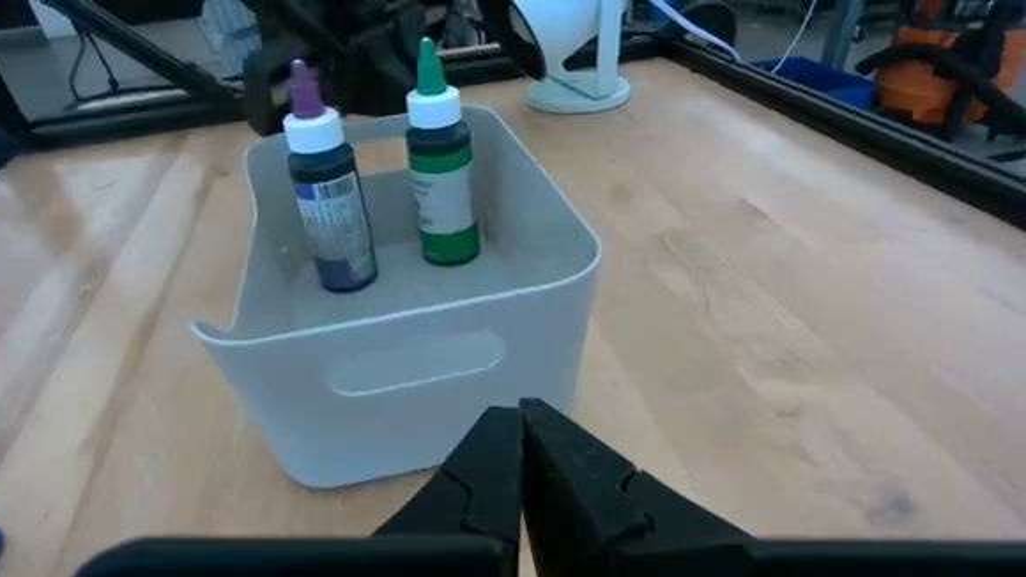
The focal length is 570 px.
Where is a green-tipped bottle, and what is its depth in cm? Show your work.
Position in the image: (437, 135)
Opposite edges: (427, 37), (452, 264)
Size in pixels = √((452 - 427)² + (264 - 37)²) = 228 px
Real size ≈ 12.1 cm
Distance = focal length × real size / size in pixels = 570 × 12.1 / 228 = 30.2 cm
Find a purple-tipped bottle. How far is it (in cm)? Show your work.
Position in the image: (321, 160)
Opposite edges: (295, 60), (353, 290)
Size in pixels = √((353 - 295)² + (290 - 60)²) = 237 px
Real size ≈ 12.1 cm
Distance = focal length × real size / size in pixels = 570 × 12.1 / 237 = 29.1 cm
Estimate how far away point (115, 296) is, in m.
0.360
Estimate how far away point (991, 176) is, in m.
0.347
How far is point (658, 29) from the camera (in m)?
0.640
